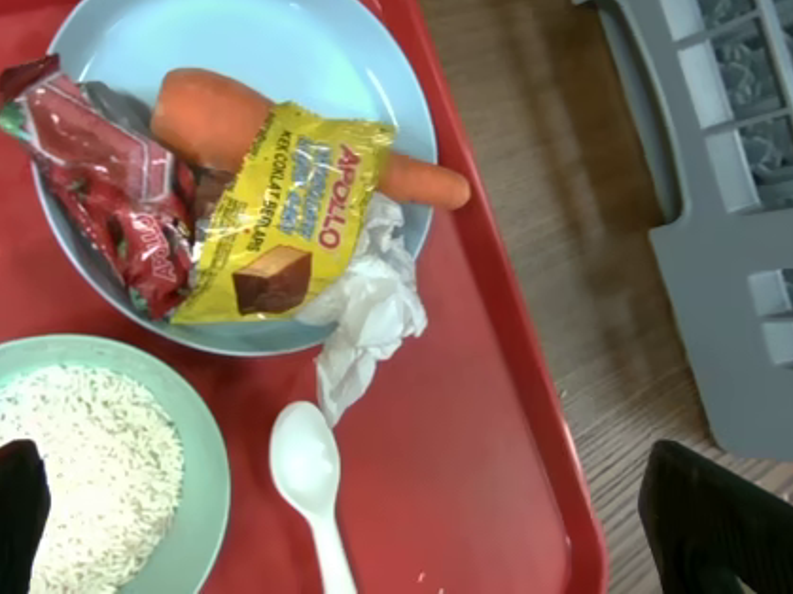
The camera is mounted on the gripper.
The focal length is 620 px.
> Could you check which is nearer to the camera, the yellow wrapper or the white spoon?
The yellow wrapper
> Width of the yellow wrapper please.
5.1 cm
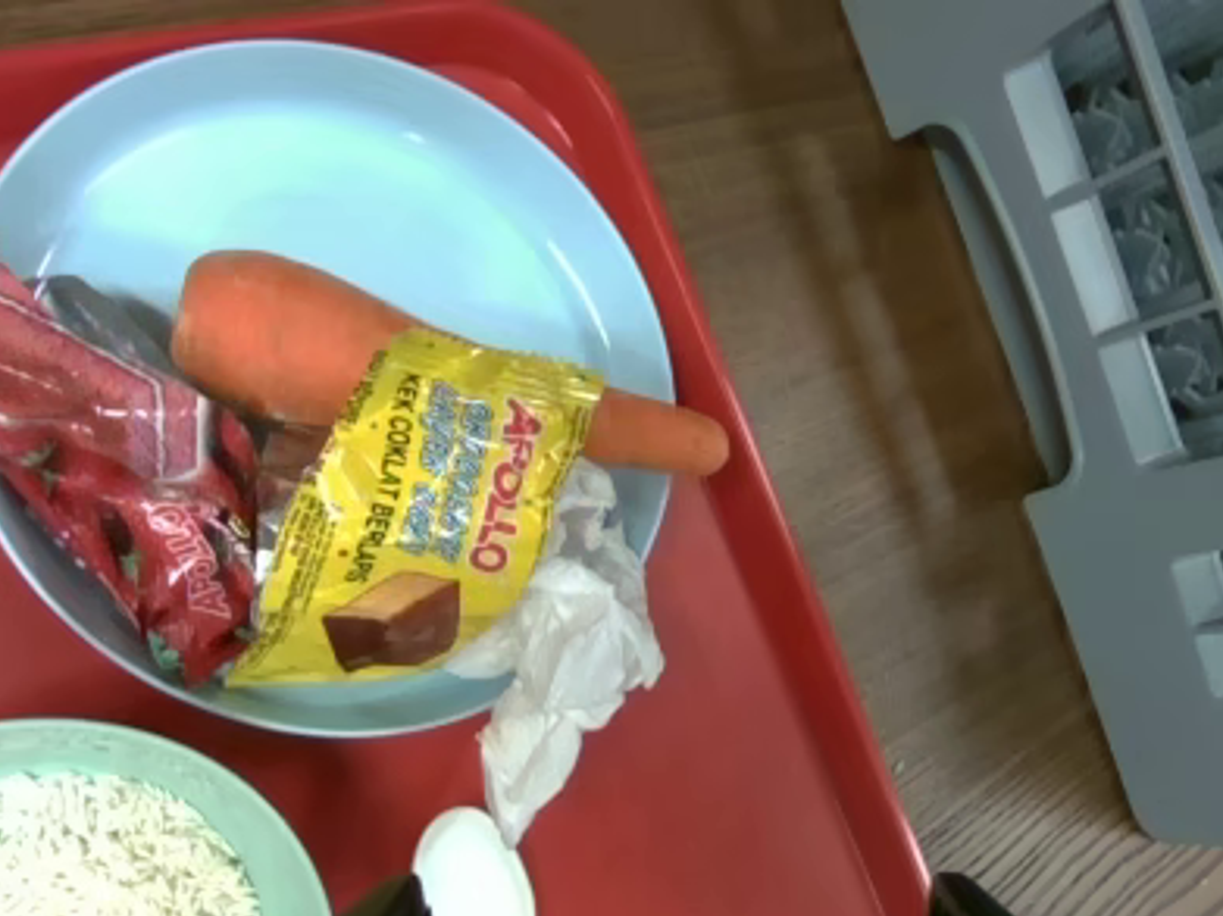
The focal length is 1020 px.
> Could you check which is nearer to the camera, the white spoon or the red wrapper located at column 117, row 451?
The red wrapper
